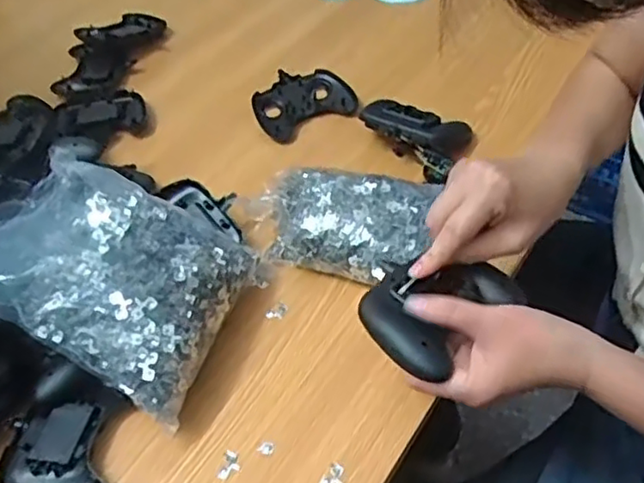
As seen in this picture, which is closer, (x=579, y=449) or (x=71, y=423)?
(x=71, y=423)

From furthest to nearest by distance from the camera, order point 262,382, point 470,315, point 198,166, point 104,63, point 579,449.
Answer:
point 104,63
point 198,166
point 579,449
point 262,382
point 470,315

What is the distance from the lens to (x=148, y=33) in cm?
93.7

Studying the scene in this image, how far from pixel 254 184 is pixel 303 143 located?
79mm

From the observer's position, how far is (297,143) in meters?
0.766

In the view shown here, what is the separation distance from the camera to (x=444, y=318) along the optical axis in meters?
0.449

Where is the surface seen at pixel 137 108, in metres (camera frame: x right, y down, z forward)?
(-0.237, -0.170, 0.833)

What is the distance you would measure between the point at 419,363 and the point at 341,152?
14.46 inches

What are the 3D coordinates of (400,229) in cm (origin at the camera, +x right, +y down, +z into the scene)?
(7.2, -1.1, 59.1)

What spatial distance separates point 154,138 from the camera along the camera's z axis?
810mm

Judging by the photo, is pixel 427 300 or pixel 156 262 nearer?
pixel 427 300

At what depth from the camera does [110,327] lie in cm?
50.5

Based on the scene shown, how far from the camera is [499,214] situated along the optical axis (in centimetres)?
46.9

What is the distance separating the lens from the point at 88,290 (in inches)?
20.36

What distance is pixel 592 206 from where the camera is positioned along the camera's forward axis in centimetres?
155.6

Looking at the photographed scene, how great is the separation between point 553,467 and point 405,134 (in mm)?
384

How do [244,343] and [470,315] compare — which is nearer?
[470,315]

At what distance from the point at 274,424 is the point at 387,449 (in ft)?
0.309

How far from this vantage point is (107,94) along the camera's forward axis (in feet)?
2.804

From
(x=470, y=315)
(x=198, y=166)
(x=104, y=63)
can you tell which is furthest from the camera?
(x=104, y=63)

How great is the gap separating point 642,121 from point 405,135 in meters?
0.248

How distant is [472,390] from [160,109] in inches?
22.67

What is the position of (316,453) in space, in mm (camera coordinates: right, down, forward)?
(-4, 168, 510)
